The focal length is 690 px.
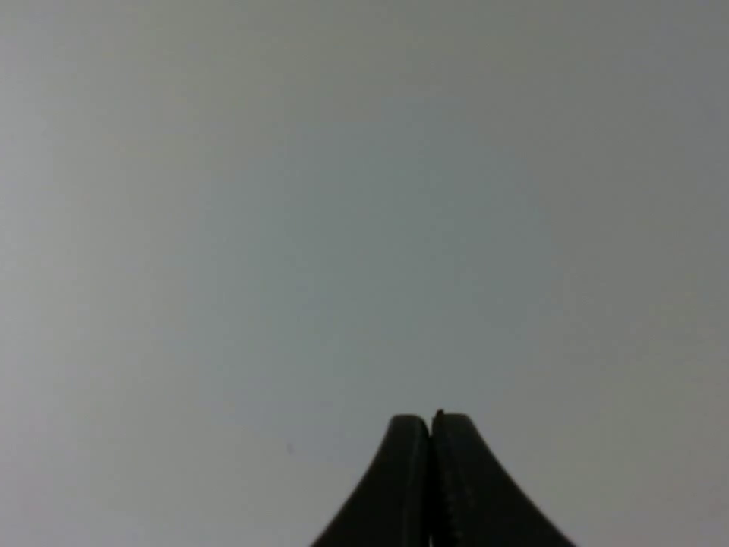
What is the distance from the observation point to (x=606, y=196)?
19.81 inches

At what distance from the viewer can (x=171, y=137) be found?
530 millimetres

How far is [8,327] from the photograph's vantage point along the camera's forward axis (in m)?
0.553

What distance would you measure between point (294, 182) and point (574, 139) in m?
0.211

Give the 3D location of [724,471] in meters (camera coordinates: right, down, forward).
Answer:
(0.270, 0.149, 0.508)

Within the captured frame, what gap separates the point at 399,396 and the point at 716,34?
0.352 m

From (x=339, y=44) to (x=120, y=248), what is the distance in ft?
0.747

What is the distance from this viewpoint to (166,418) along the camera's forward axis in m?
0.552

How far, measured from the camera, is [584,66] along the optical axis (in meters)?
0.497

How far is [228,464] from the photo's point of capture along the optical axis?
550mm

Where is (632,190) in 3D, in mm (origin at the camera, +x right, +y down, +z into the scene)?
(198, -61, 501)

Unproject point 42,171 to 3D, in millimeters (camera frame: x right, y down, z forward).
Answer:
(-245, -78, 540)

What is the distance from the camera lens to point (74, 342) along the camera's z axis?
549mm

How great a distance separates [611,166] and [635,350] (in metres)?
0.138

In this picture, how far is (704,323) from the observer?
503 millimetres

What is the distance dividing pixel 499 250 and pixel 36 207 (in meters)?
0.356

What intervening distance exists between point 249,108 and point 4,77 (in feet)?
0.616

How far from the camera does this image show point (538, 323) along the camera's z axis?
20.47 inches
